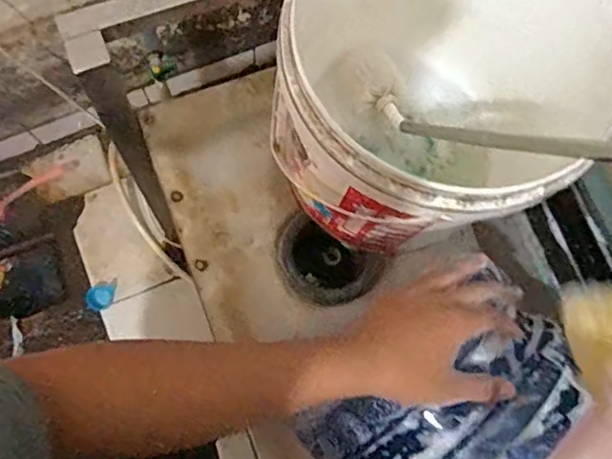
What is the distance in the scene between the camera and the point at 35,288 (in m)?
1.53

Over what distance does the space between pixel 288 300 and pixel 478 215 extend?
1.047ft

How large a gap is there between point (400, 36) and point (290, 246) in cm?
29.2

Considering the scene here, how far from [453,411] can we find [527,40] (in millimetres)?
426

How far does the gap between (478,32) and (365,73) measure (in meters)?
0.14

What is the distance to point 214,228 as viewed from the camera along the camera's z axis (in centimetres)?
76.6

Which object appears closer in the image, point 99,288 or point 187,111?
point 187,111

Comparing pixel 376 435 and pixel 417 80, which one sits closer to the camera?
pixel 376 435

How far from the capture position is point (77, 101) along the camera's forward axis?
1.28m

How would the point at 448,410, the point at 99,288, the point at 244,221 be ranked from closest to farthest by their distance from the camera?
1. the point at 448,410
2. the point at 244,221
3. the point at 99,288

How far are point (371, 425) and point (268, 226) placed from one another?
1.062ft

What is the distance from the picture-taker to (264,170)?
2.561ft

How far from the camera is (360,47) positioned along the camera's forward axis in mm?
714

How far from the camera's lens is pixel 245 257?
0.76m

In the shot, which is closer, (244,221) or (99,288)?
(244,221)

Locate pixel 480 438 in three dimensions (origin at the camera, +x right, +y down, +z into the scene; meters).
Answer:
(0.138, 0.167, 0.492)

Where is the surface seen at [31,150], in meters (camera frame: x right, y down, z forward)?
(-0.699, -0.200, 1.488)

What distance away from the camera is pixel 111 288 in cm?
139.8

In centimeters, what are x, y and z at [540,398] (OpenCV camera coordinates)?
(18.9, 13.8, 50.3)

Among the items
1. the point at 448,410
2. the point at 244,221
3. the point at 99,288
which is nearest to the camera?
the point at 448,410

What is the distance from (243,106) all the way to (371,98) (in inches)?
6.56

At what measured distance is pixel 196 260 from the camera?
76.3cm

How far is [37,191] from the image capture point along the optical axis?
1486 millimetres
